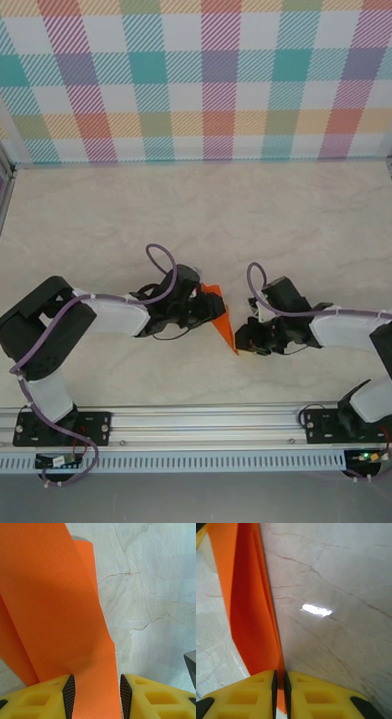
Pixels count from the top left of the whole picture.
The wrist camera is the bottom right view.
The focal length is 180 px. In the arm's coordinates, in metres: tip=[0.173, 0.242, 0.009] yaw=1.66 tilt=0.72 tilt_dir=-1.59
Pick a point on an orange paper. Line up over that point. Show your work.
Orange paper: pixel (250, 617)
Going straight down, the gripper lands at: (281, 678)
Gap right in the picture ≈ -0.021 m
Gap up in the picture ≈ 0.030 m
Picture right, in the arm's axes = (cos(yaw), sin(yaw)) = (cos(1.66), sin(1.66)) = (-0.089, 0.996)
Picture up, in the arm's axes = (-sin(yaw), cos(yaw)) = (-0.996, -0.089)
Move = gap right × picture right + gap up × picture up = -0.021 × (-0.089, 0.996) + 0.030 × (-0.996, -0.089) = (-0.028, -0.024) m
Goal = tip + move = (0.173, 0.242) + (-0.028, -0.024) = (0.145, 0.218) m
Distance to move = √((-0.028)² + (-0.024)²) = 0.037 m
Lined up before moving (within 0.02 m)? 0.037 ≥ 0.02, so no
